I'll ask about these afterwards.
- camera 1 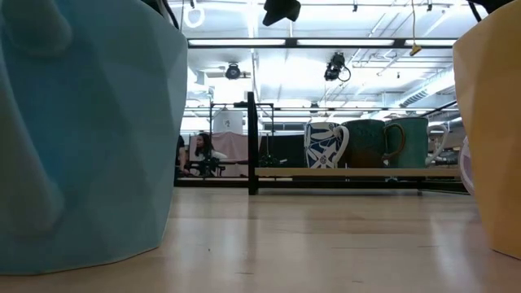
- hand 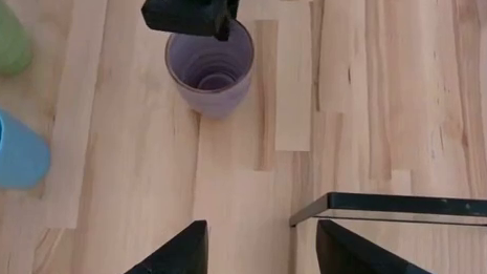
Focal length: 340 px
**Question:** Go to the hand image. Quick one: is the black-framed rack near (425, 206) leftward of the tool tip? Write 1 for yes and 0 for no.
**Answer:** 0

